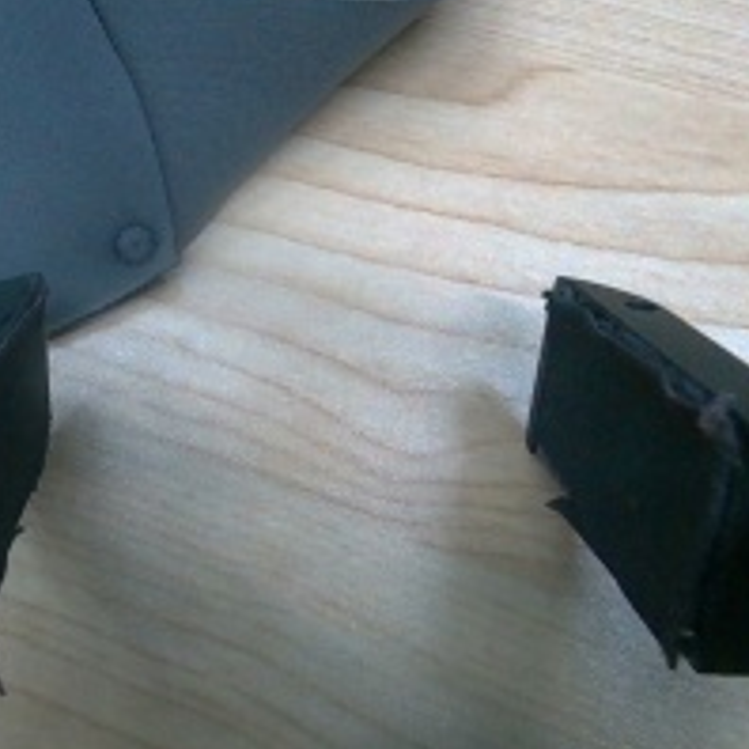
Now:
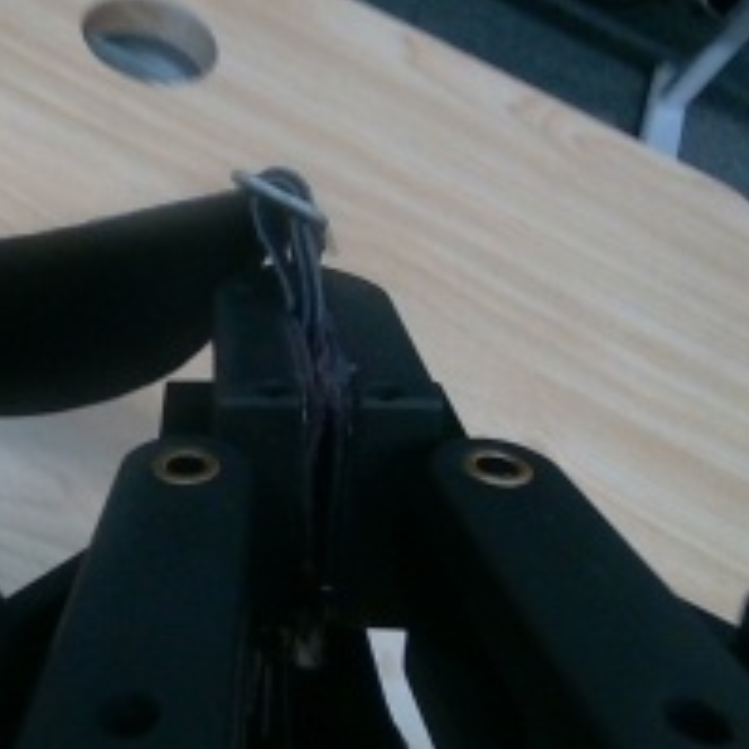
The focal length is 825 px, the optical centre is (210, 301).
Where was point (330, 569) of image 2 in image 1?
moved
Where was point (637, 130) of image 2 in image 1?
out of view
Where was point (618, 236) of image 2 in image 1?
out of view
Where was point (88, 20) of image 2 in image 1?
out of view
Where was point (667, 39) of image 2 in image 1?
out of view
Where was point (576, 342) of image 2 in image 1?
out of view
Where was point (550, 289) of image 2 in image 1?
out of view
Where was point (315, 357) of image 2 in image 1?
on the gripper
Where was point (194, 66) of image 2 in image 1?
out of view
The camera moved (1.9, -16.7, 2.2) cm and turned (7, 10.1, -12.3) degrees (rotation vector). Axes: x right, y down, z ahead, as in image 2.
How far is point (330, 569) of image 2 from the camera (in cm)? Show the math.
Same point in image 1: it moved, so can't triangulate
Estimated depth ≈ 8.1 cm
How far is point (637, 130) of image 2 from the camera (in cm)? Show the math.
Same point in image 1: out of view, so can't triangulate
Estimated depth ≈ 145.1 cm
